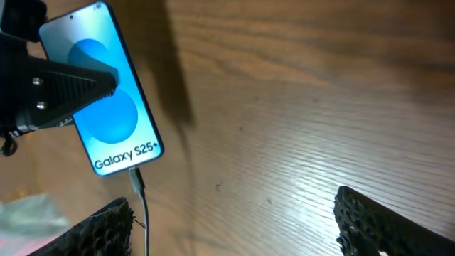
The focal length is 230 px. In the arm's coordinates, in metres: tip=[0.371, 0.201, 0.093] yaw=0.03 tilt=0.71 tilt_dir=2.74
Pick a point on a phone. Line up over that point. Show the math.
Phone: pixel (82, 43)
Where the gripper would land: (309, 157)
Error right in the image: about -0.184 m
Error up in the image: about 0.093 m
Image right, in the arm's axes = (cos(yaw), sin(yaw)) = (cos(0.03), sin(0.03)) = (1.000, 0.030)
Image up, in the arm's axes = (-sin(yaw), cos(yaw)) = (-0.030, 1.000)
Move = error right * image right + error up * image up = -0.184 * (1.000, 0.030) + 0.093 * (-0.030, 1.000) = (-0.187, 0.087) m
New position = tip + move = (0.371, 0.201) + (-0.187, 0.087) = (0.184, 0.288) m
Distance to move = sqrt((-0.187)^2 + 0.087^2) = 0.206 m
Already lined up (within 0.02 m)? 0.206 >= 0.02, so no
